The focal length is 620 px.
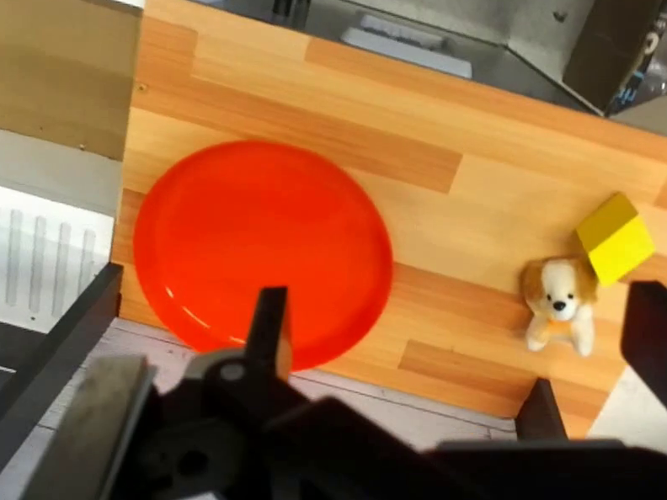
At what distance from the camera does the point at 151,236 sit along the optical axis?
18.39 inches

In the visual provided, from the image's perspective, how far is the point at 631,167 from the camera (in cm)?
40.5

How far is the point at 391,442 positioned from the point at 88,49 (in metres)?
0.515

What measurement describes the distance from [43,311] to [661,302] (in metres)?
0.486

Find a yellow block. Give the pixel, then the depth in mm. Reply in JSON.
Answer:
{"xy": [616, 241], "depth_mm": 389}

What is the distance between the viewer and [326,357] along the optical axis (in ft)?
1.550

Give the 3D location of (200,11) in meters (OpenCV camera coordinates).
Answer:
(-0.088, -0.159, 0.411)

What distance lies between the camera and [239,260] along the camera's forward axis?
463 millimetres

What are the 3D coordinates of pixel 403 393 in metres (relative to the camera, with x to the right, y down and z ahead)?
(0.057, 0.116, 0.499)

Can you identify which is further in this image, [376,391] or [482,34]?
[482,34]

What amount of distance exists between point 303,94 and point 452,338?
0.213 meters

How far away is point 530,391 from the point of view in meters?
0.483

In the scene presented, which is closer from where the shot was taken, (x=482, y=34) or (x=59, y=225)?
(x=59, y=225)

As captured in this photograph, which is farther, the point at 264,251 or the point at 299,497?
the point at 264,251

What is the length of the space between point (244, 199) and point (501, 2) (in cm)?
73.5

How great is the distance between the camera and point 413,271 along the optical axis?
452 millimetres

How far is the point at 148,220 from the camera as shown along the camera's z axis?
462 millimetres

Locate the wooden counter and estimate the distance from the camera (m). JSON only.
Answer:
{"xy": [524, 195], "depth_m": 0.418}

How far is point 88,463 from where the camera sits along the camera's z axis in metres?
0.091

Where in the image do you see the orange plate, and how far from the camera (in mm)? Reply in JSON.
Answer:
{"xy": [263, 247], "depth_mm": 457}
